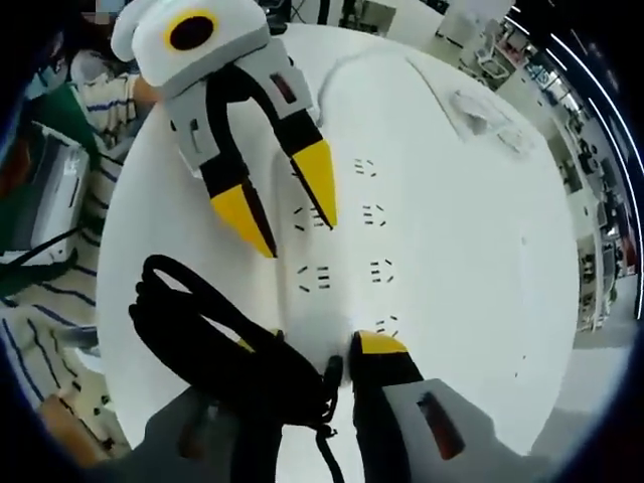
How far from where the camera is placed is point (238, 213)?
4.85 inches

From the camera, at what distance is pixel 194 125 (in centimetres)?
10.5

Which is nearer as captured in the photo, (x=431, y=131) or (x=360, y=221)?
(x=360, y=221)

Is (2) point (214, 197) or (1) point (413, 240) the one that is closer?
(2) point (214, 197)

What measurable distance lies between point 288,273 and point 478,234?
0.240 metres

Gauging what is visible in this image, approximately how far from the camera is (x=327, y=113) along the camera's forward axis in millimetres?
228

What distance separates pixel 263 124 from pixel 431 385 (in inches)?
10.50

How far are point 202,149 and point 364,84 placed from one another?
270 millimetres

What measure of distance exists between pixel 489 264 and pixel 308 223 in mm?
242

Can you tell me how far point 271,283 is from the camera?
0.180m

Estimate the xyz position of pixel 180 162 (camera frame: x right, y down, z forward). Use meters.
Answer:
(-0.156, -0.088, 0.191)

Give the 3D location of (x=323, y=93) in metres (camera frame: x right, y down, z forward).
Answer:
(0.005, -0.199, 0.237)

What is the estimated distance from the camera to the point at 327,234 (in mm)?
181

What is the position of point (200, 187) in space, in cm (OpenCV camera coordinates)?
(-12.1, -5.4, 18.9)

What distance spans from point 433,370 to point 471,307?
0.289 ft

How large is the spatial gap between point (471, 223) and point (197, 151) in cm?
29.6

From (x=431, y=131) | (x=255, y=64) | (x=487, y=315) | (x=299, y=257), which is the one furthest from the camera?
(x=431, y=131)

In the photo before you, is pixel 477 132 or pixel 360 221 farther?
pixel 477 132

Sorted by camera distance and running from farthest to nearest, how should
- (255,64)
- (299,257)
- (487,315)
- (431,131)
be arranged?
(431,131) > (487,315) > (299,257) > (255,64)

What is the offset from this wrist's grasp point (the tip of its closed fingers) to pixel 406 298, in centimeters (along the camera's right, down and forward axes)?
(7.4, 0.1, 6.4)

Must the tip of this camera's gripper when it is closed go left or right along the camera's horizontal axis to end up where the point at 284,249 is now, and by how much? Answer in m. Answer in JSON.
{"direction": "left", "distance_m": 0.041}

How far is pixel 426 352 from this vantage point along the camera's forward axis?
183 millimetres

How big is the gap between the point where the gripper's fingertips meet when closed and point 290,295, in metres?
0.056

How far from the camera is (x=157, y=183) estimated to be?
0.599 ft

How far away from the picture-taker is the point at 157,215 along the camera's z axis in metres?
0.176

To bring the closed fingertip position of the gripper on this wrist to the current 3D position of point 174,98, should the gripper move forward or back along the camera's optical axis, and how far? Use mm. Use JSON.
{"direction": "back", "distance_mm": 33}

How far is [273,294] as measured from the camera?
0.584 feet
